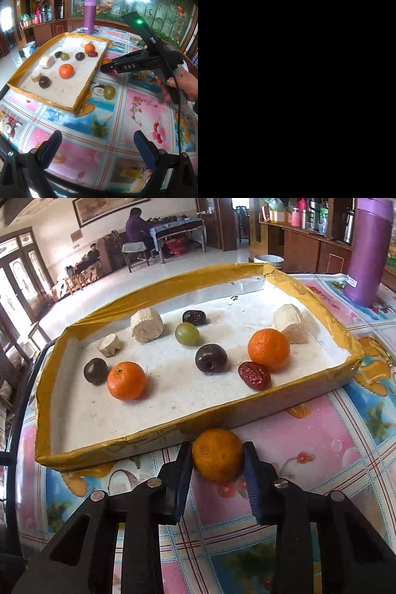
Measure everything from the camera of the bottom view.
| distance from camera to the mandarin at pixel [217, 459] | 10.2 centimetres |
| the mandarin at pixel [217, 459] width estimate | 2.9 centimetres |
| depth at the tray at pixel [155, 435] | 10.7 centimetres |
